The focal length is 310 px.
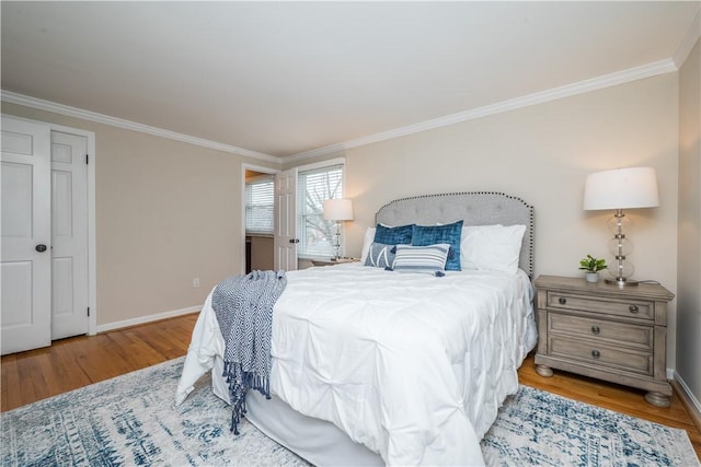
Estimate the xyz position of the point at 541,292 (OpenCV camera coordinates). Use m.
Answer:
(1.44, 0.44, 2.33)

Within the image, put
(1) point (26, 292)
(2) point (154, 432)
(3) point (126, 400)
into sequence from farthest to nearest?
(1) point (26, 292), (3) point (126, 400), (2) point (154, 432)

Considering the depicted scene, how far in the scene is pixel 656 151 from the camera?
7.66ft

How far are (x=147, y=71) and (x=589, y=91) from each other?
3603 mm

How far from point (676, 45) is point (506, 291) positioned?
2.03 meters

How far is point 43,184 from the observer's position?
9.80 feet

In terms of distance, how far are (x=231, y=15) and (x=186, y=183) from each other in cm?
278

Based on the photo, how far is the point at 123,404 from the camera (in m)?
1.97

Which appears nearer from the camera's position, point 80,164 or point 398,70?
point 398,70

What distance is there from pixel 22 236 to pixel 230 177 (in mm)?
2281

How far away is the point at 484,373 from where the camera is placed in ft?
4.89

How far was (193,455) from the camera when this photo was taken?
4.95 feet

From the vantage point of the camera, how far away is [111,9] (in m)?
1.77

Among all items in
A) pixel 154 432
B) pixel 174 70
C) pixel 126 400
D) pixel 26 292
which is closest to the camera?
pixel 154 432

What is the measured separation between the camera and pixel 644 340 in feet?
6.52

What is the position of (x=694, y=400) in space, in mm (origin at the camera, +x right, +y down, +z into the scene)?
(2020, 983, 1821)

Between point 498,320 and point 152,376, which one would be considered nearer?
point 498,320

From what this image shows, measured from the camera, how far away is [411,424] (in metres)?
1.03

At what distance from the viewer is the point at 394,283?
2.00 m

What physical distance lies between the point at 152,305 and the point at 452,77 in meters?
4.11

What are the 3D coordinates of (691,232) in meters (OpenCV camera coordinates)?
(2.20, -0.01, 2.00)

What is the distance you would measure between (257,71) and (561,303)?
2.89 m

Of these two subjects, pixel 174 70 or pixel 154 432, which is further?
pixel 174 70
